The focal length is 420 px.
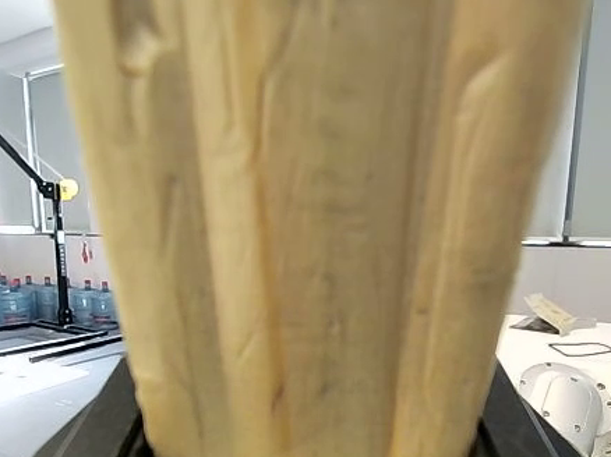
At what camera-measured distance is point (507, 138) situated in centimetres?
4.6

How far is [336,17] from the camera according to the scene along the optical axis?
0.043m

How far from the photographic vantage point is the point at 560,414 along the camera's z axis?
10.12 inches

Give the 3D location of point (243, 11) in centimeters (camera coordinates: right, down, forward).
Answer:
(-0.6, -2.0, 4.3)

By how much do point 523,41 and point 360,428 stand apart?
0.159ft

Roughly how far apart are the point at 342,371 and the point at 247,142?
30 millimetres

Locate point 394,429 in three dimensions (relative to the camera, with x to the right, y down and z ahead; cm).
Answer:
(1.2, 2.8, 5.4)

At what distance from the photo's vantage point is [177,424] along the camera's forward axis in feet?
0.184

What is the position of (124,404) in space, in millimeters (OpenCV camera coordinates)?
(-27, 27, 62)

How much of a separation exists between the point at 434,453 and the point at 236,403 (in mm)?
29

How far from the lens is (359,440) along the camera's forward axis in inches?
2.16

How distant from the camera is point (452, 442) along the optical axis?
5.5 centimetres

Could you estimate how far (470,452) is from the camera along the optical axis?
56 mm

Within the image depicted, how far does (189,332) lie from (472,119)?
41 mm

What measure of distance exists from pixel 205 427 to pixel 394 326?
0.029 meters

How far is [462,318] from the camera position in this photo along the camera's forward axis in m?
0.052

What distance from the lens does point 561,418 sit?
0.837ft

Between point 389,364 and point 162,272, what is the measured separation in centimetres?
3.1
